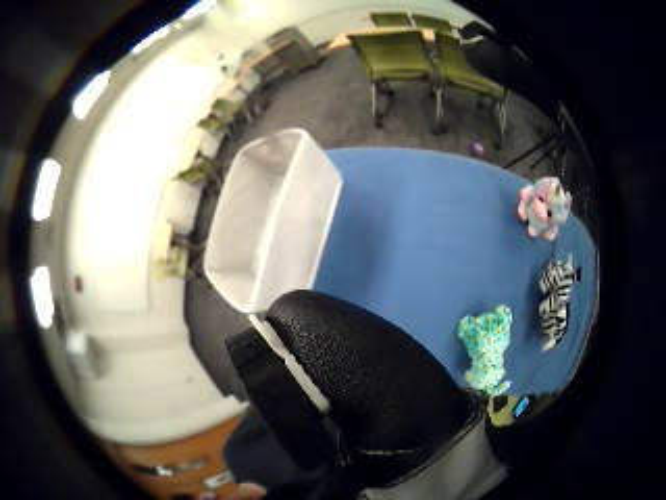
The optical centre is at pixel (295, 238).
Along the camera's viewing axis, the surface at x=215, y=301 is 1.90 m out.
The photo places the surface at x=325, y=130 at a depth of 1.35 m.
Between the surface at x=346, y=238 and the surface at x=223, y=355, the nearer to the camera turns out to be the surface at x=346, y=238.
